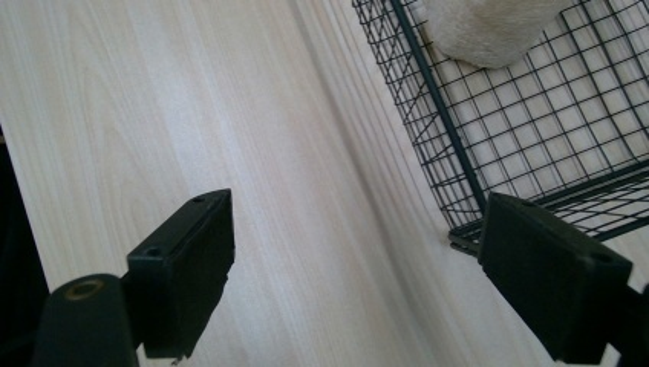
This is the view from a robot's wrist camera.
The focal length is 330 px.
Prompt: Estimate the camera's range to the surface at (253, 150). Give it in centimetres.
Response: 20.2 centimeters

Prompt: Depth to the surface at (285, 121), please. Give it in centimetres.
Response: 20.1 centimeters

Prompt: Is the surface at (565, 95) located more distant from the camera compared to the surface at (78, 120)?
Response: no

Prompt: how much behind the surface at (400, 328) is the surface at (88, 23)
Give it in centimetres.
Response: 3.4 centimeters

